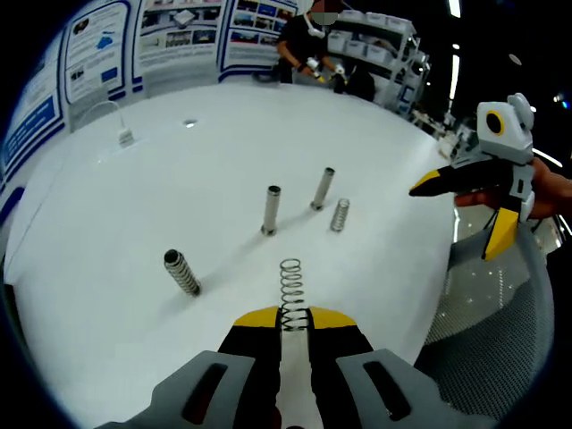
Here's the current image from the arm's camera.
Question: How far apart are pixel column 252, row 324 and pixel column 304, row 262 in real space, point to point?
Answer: 11.2 cm

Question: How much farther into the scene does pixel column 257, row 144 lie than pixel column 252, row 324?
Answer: 25.7 cm

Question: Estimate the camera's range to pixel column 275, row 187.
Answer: 16.6 cm

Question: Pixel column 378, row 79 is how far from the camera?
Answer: 177.8 cm

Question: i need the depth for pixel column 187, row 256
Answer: 16.5 cm

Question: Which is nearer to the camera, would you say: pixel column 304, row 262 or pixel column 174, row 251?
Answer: pixel column 174, row 251

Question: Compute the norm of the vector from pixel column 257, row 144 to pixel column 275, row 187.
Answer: 21.2 cm

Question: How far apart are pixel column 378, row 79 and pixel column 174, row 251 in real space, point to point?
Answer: 276.9 cm

